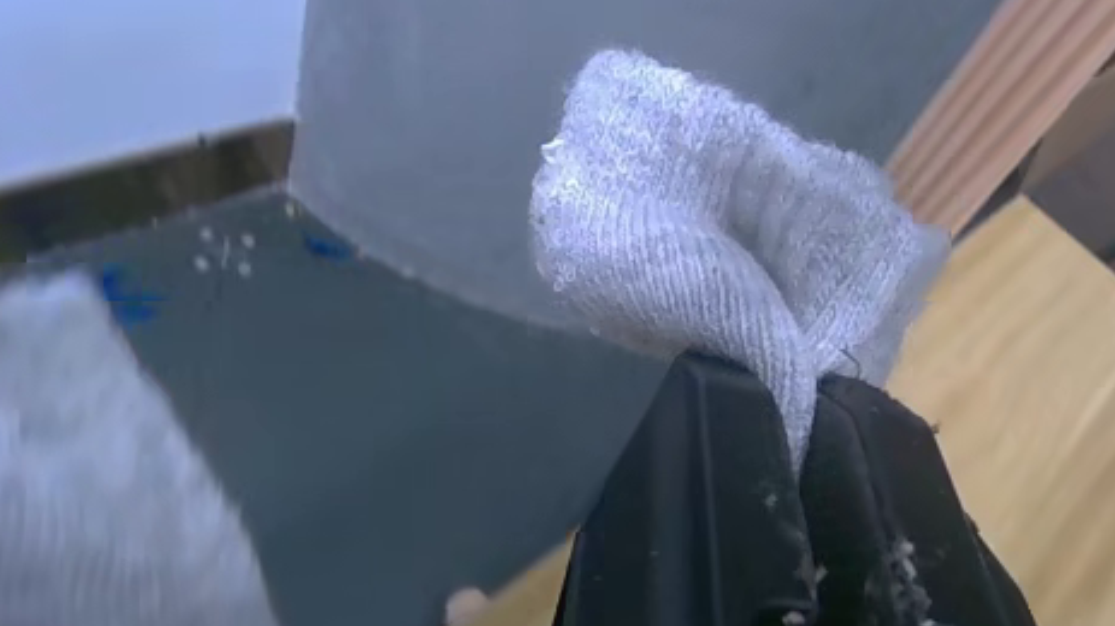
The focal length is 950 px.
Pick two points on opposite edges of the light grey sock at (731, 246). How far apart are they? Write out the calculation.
Real size ≈ 4.4 cm
Edge pixels: (559, 135), (897, 353)
Apparent size = √((897 − 559)² + (353 − 135)²) = 402 px
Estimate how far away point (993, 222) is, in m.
0.379
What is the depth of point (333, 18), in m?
0.894
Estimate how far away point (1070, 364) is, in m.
0.335
